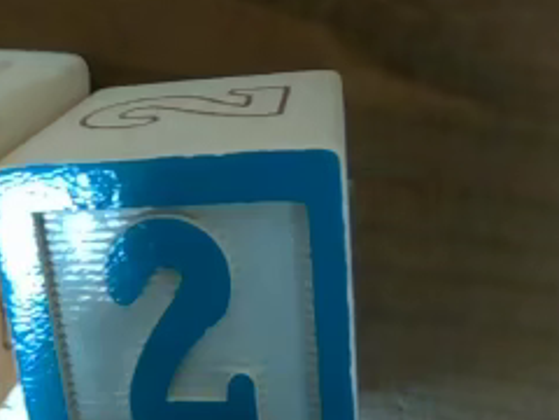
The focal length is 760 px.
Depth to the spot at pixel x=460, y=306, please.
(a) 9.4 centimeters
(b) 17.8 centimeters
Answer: a
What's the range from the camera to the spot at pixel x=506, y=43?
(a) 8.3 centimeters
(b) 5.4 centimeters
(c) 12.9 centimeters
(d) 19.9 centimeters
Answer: a
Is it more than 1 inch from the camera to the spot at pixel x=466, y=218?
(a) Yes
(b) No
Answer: a
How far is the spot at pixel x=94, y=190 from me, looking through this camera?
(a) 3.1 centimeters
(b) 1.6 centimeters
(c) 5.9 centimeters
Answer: c
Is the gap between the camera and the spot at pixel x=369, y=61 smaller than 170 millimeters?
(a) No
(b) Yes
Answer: b
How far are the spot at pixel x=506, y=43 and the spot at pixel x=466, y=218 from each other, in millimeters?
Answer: 20 millimeters
